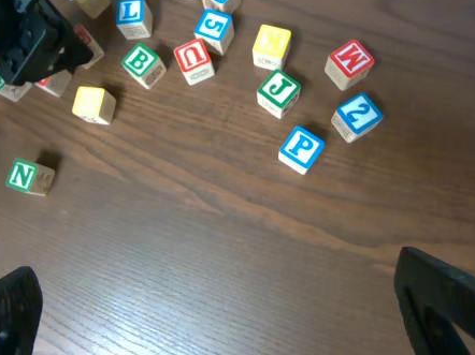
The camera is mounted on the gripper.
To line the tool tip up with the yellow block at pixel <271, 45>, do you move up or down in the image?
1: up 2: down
1
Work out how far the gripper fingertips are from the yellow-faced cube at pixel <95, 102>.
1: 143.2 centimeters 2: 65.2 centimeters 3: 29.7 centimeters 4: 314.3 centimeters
3
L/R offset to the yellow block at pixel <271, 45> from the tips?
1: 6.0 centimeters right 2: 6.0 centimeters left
1
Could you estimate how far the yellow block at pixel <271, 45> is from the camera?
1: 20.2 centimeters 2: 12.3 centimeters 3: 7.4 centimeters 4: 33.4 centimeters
4
